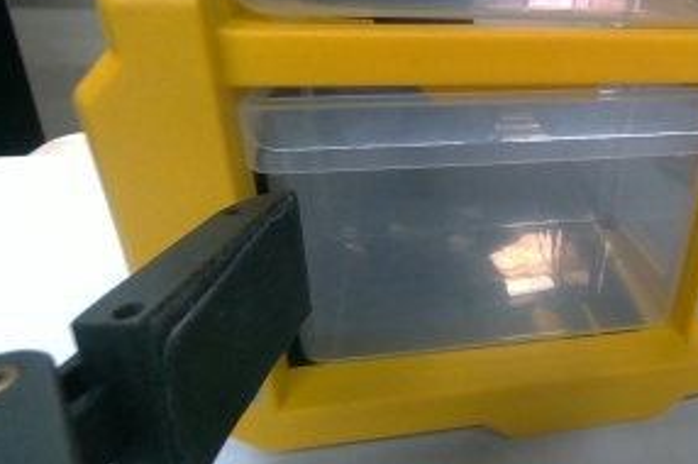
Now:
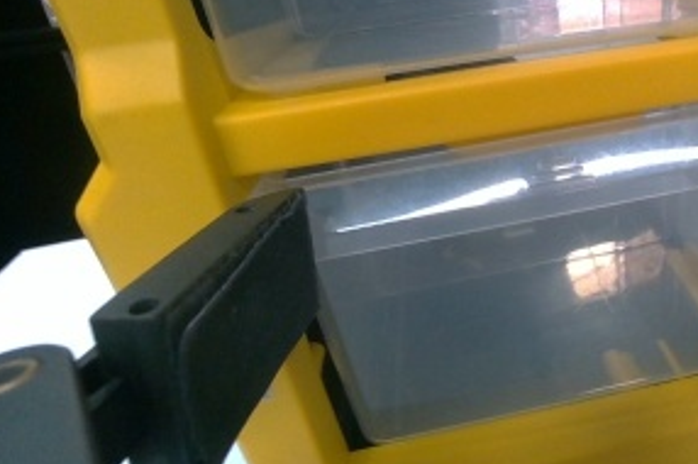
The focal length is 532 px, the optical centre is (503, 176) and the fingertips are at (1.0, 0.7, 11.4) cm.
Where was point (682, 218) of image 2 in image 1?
[617, 202]
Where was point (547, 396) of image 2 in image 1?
[477, 338]
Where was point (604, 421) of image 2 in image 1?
[524, 362]
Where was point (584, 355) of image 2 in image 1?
[515, 308]
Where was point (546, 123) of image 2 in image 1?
[512, 81]
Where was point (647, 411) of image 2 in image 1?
[564, 358]
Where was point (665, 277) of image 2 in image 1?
[596, 251]
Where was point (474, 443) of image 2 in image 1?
[405, 371]
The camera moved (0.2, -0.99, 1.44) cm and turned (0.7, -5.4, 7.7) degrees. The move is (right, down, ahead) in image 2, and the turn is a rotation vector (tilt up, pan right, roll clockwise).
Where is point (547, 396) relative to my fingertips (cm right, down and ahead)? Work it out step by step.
Same point in image 1: (477, 338)
Lens distortion: small
Without the rotation = (477, 338) rotated by (-0.7, 5.4, -7.7) degrees = (550, 344)
Disparity in y = 344 - 396 = -52 px
Pixels from centre = 344 - 176 = 168 px
Depth = (focal length * move down - pixels from centre * move ahead) / disparity = (532 * (-0.99) - 168 * 1.44) / (-52) = (-526.68 - 241.92) / (-52) = -768.6 / (-52) = 14.8 cm
Right of the camera = (x - centre x) * depth / focal length = (547 - 503) * 14.8 / 532 = 1.2 cm
Down from the camera = (y - centre y) * depth / focal length = (396 - 176) * 14.8 / 532 = 6.1 cm
Offset = (right, down, depth) - fingertips = (1.2, 6.1, 14.8) - (1.0, 0.7, 11.4) = (0.2, 5.4, 3.4) cm
Would the fingertips close on that exact spot? no
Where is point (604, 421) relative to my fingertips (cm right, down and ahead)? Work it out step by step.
Same point in image 1: (524, 362)
Lens distortion: small
Without the rotation = (524, 362) rotated by (-0.7, 5.4, -7.7) degrees = (600, 363)
Disparity in y = 363 - 421 = -58 px
Pixels from centre = 363 - 176 = 187 px
Depth = (focal length * move down - pixels from centre * move ahead) / disparity = (532 * (-0.99) - 187 * 1.44) / (-58) = (-526.68 - 269.28) / (-58) = -795.96 / (-58) = 13.7 cm
Right of the camera = (x - centre x) * depth / focal length = (604 - 503) * 13.7 / 532 = 2.6 cm
Down from the camera = (y - centre y) * depth / focal length = (421 - 176) * 13.7 / 532 = 6.3 cm
Offset = (right, down, depth) - fingertips = (2.6, 6.3, 13.7) - (1.0, 0.7, 11.4) = (1.6, 5.6, 2.3) cm
Would the fingertips close on that exact spot? no
